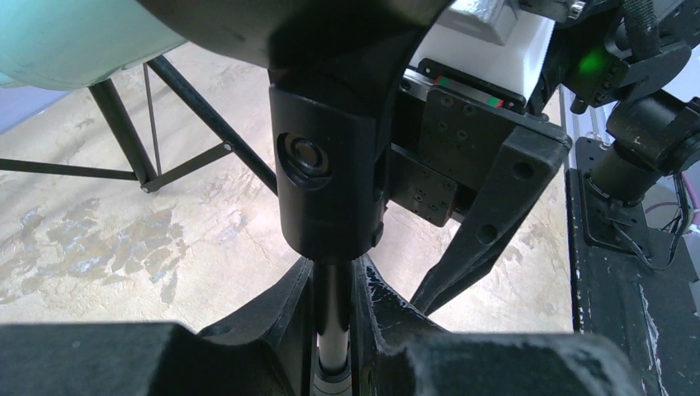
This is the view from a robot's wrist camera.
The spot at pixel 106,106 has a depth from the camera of 30.6 centimetres.
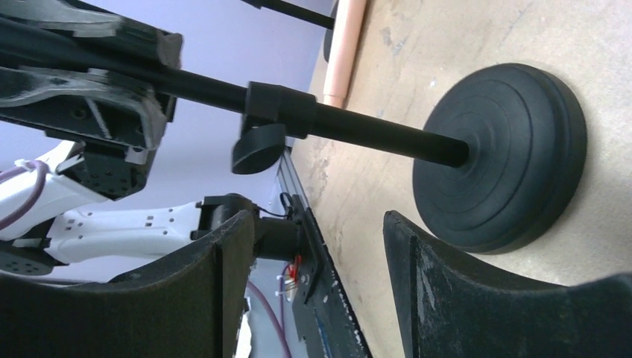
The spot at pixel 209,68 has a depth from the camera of 61.8 centimetres.
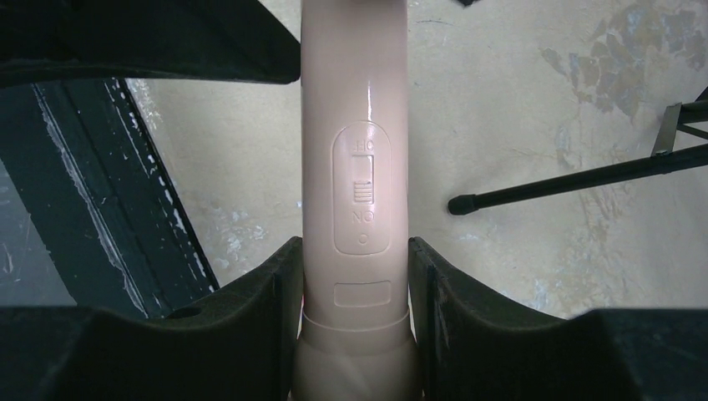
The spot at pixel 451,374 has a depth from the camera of 7.8 centimetres.
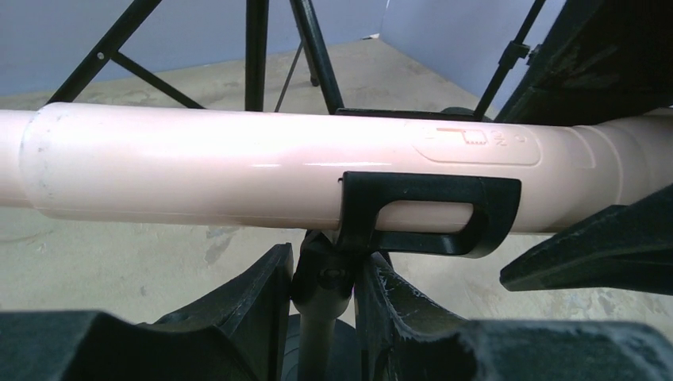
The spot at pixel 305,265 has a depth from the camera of 10.7 centimetres.
